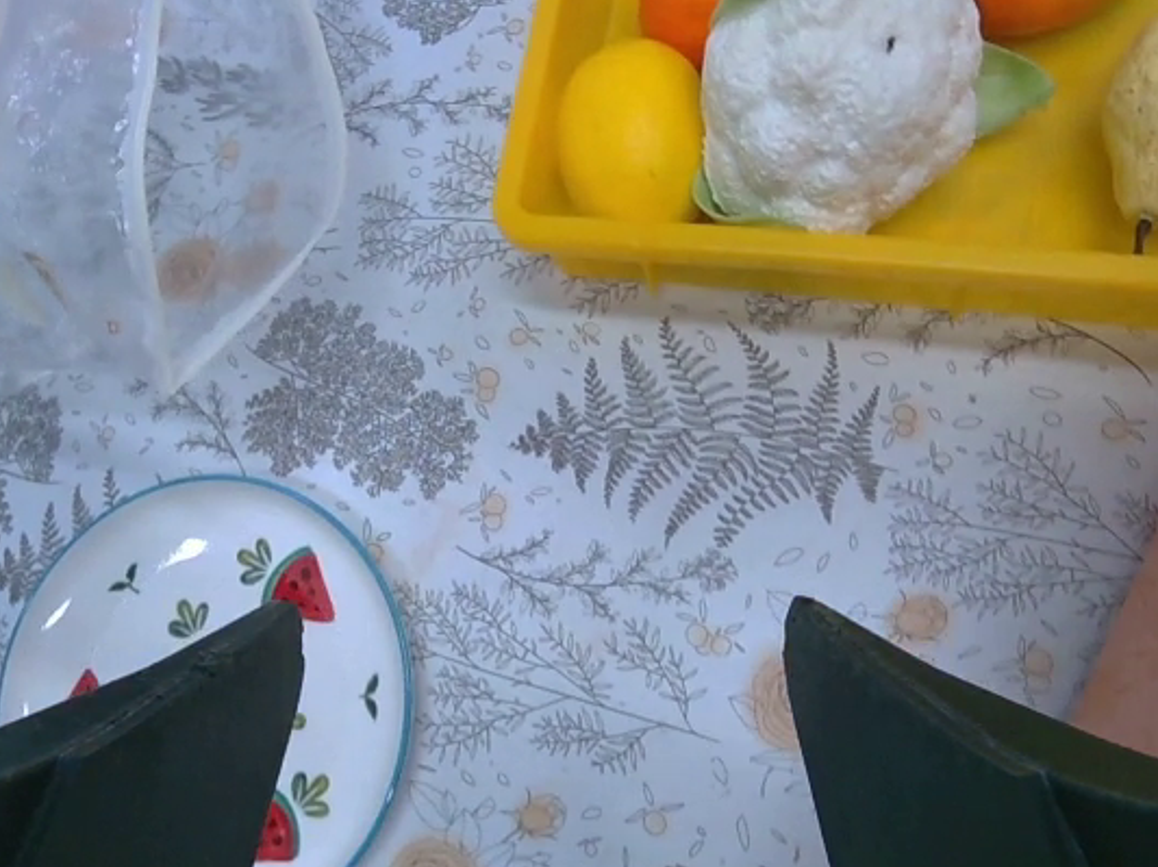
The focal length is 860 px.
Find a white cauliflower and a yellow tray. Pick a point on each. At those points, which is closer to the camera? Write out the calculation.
White cauliflower: at (841, 103), depth ~ 29.0 cm
Yellow tray: at (1020, 231), depth ~ 35.2 cm
Comparison: 29.0 < 35.2
Closer: white cauliflower
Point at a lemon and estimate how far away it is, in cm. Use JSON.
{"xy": [628, 140], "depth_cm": 33.5}
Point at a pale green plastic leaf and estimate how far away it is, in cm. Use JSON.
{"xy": [1015, 85], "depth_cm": 33.8}
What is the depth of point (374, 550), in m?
0.39
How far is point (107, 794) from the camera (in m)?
0.08
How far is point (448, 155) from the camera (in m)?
0.42
